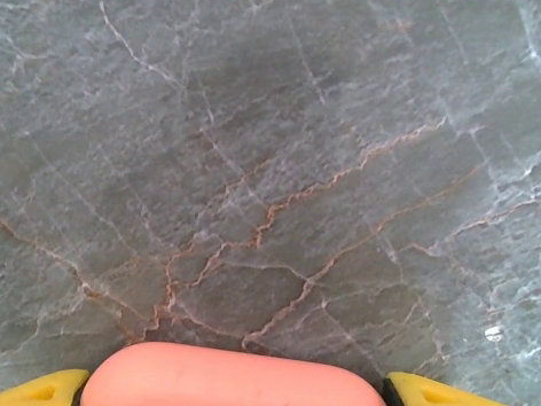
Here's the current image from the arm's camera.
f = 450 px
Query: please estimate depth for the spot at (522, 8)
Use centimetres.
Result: Approx. 8.1 centimetres
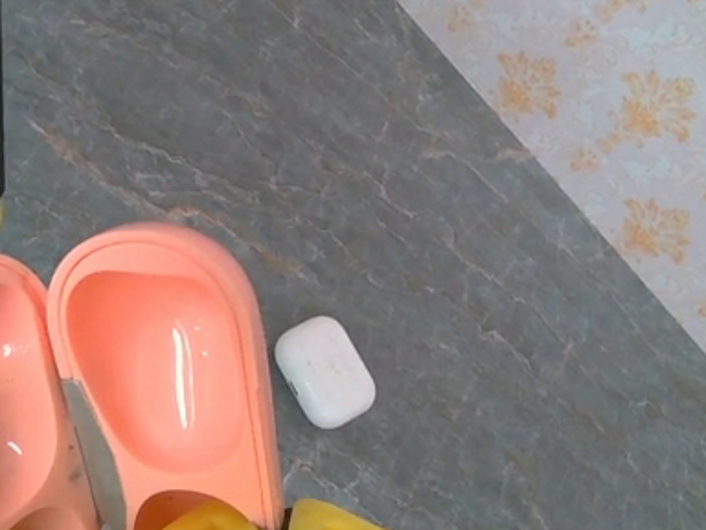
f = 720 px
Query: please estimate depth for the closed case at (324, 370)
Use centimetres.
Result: Approx. 39.2 centimetres
